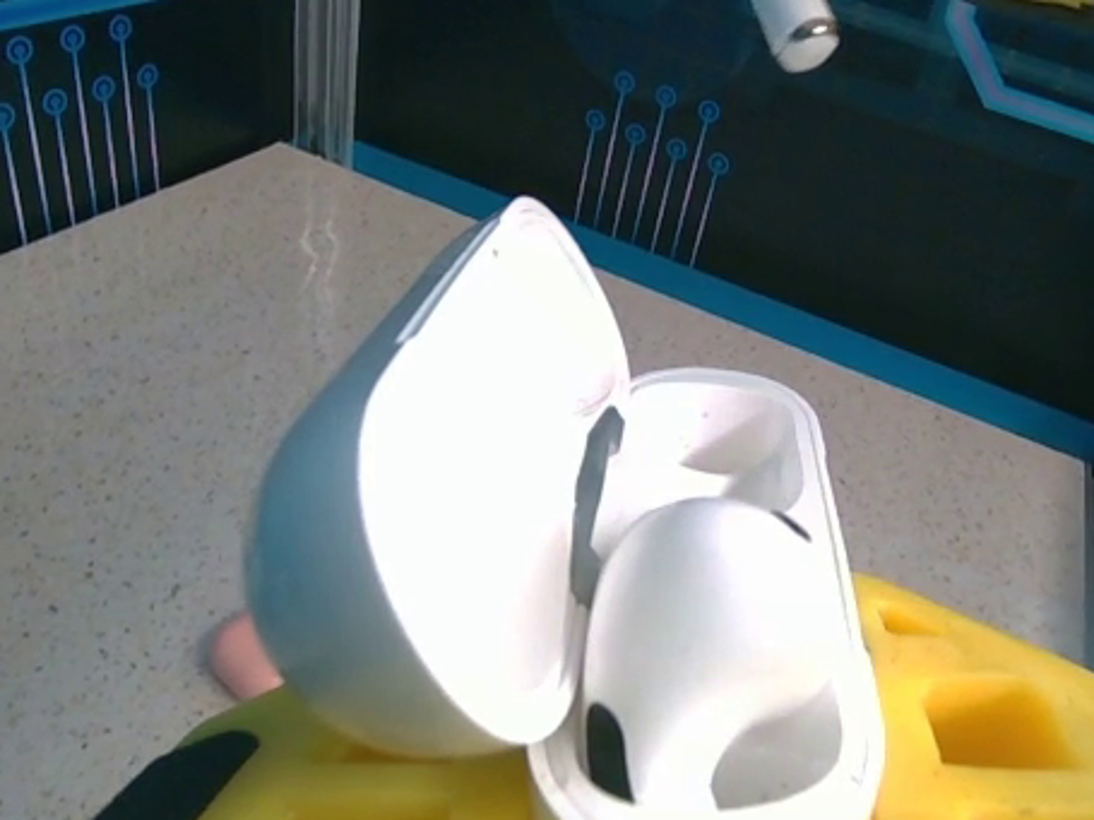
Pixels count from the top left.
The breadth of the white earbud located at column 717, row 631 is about 0.6 inches.
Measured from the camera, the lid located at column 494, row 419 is 2.4 inches away.
